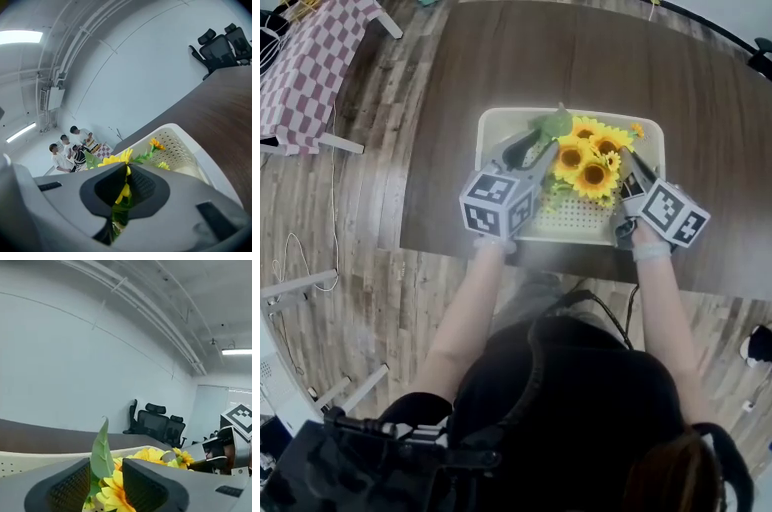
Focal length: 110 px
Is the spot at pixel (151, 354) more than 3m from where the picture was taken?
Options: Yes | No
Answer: No
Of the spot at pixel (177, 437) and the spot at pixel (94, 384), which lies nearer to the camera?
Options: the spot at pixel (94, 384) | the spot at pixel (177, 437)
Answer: the spot at pixel (94, 384)
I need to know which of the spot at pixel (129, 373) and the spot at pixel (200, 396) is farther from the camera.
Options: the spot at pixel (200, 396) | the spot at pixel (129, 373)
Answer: the spot at pixel (200, 396)
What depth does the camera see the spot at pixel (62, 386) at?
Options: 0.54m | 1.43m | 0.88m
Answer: 1.43m
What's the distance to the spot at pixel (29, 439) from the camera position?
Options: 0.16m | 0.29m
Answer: 0.29m
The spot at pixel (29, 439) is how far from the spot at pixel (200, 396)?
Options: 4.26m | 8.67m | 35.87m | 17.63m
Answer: 4.26m
